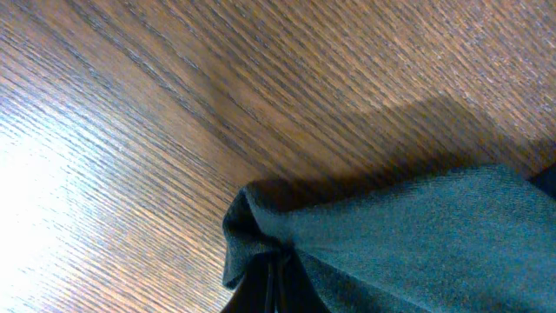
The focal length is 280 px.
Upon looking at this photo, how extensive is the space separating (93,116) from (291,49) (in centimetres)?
6.6

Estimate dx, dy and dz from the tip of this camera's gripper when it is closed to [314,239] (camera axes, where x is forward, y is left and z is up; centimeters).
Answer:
(0.2, -1.3, 0.5)

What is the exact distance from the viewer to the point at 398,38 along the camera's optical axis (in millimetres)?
88

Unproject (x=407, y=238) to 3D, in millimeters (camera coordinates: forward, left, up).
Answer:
(99, -45, -29)

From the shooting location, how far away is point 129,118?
89 millimetres

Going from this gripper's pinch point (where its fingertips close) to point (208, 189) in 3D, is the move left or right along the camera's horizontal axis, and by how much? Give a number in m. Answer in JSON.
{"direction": "left", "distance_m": 0.023}

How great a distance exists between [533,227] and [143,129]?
0.137m

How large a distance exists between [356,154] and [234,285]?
0.064 metres

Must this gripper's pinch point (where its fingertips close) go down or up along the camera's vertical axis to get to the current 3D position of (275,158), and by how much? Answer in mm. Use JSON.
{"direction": "up", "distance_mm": 33}

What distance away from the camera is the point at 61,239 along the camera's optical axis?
0.097 meters

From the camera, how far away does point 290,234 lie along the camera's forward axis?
0.096 metres

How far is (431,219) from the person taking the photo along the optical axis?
0.098 metres

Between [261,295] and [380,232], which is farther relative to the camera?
[380,232]

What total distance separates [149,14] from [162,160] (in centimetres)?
4.5

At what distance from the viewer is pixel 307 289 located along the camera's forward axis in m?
0.063

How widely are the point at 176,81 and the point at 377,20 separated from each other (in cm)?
6.5

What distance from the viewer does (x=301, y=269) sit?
7.2 centimetres

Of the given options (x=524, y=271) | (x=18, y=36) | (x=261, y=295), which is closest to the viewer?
(x=261, y=295)

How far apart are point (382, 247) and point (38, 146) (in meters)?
0.120

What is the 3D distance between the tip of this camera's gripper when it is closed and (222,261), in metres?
0.020

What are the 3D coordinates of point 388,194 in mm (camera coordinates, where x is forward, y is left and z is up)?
(95, -37, -12)

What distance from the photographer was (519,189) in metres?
0.094

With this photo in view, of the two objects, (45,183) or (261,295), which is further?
(45,183)

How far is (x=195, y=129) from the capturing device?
0.091m

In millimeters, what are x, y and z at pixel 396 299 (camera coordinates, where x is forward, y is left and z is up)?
(107, -45, -54)

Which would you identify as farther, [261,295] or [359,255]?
[359,255]

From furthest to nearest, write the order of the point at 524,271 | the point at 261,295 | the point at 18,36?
the point at 524,271
the point at 18,36
the point at 261,295
